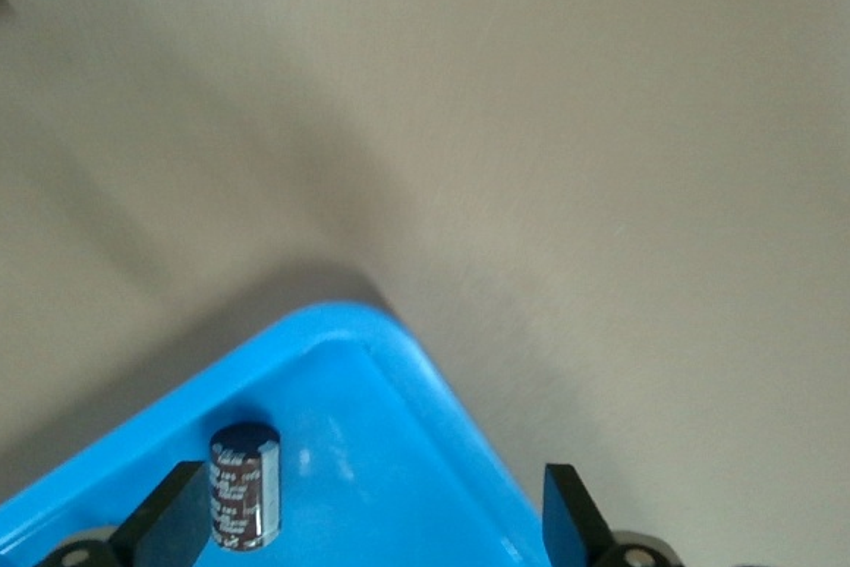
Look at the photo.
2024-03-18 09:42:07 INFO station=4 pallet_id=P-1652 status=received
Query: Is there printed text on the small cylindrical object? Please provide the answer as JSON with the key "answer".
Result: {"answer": "yes"}
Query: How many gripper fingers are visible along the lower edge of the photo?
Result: Two gripper fingers
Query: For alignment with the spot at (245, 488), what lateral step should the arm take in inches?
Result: 2.2 in to the left
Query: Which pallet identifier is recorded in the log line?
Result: P-1652
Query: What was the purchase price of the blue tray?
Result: The price of the tray cannot be determined from the photo.
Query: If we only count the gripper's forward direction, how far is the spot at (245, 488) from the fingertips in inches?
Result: 2.3 in
